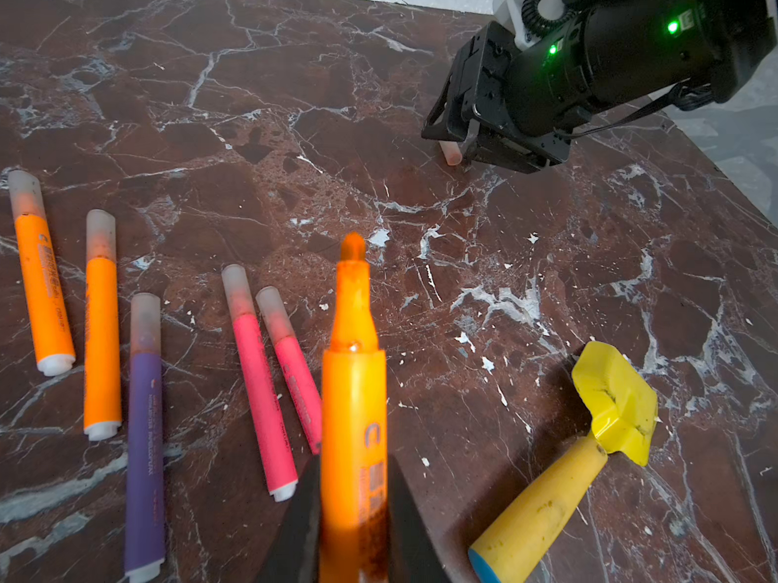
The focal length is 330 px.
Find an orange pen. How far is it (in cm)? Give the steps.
Pixel: (354, 470)
Opposite edges: (323, 407), (386, 407)
Size in the image = 386 - 323 = 63 px
Real size ~ 1.3 cm
Distance from the camera = focal length * real size / size in the image = 330 * 1.3 / 63 = 6.8 cm
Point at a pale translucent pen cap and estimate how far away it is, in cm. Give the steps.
Pixel: (147, 305)
Opposite edges: (145, 292), (145, 352)
Size in the image = 352 - 292 = 60 px
Real size ~ 3.5 cm
Distance from the camera = focal length * real size / size in the image = 330 * 3.5 / 60 = 19.2 cm
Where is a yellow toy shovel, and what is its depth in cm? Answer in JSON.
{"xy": [505, 555], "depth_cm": 16.9}
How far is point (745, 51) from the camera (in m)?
0.16
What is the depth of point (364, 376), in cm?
6.9
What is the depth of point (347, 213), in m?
0.28
